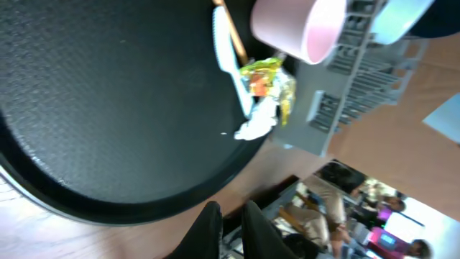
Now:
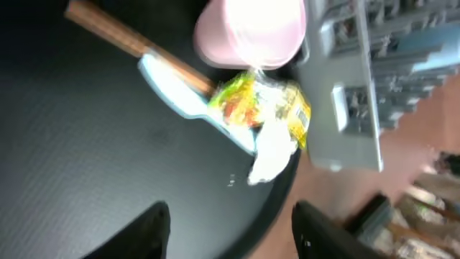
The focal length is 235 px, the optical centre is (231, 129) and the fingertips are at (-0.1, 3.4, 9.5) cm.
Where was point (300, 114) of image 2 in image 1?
[290, 100]
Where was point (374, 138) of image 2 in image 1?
[328, 134]
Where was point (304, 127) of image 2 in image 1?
[288, 110]
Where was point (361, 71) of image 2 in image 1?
[342, 88]
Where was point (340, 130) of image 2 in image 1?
[306, 121]
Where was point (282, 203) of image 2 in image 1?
[249, 160]
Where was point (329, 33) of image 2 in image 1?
[334, 50]
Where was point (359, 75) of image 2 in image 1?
[339, 90]
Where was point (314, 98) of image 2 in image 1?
[299, 92]
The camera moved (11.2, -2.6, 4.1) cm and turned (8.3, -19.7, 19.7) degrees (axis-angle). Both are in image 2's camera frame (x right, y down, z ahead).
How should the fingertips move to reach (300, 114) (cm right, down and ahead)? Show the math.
Match in image 1: (290, 100)
Lens distortion: small
With the camera's turn undone = (290, 100) rotated by (-8.3, 19.7, -19.7) degrees = (375, 96)
Disparity in x = 375 − 300 = 75 px
Pixels from centre = 375 − 231 = 144 px
Depth = (focal length × move right − pixels from centre × move ahead) / disparity = (235 × 11.2 − 144 × 4.1) / 75 = (2632 − 590.4) / 75 = 2041.6 / 75 = 27.2 cm
Right of the camera = (x − centre x) × depth / focal length = (300 − 231) × 27.2 / 235 = 8.0 cm
Down from the camera = (y − centre y) × depth / focal length = (114 − 129) × 27.2 / 235 = -1.7 cm
From the fingertips = (right, down, depth) − fingertips = (8.0, -1.7, 27.2) − (-0.1, 3.4, 9.5) = (8.1, -5.1, 17.7) cm
Between the fingers? no
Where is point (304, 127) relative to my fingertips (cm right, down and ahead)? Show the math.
Match in image 1: (288, 110)
Lens distortion: small
With the camera's turn undone = (288, 110) rotated by (-8.3, 19.7, -19.7) degrees = (377, 107)
Disparity in x = 377 − 304 = 73 px
Pixels from centre = 377 − 231 = 146 px
Depth = (focal length × move right − pixels from centre × move ahead) / disparity = (235 × 11.2 − 146 × 4.1) / 73 = (2632 − 598.6) / 73 = 2033.4 / 73 = 27.9 cm
Right of the camera = (x − centre x) × depth / focal length = (304 − 231) × 27.9 / 235 = 8.7 cm
Down from the camera = (y − centre y) × depth / focal length = (127 − 129) × 27.9 / 235 = -0.2 cm
From the fingertips = (right, down, depth) − fingertips = (8.7, -0.2, 27.9) − (-0.1, 3.4, 9.5) = (8.8, -3.6, 18.4) cm
Between the fingers? no
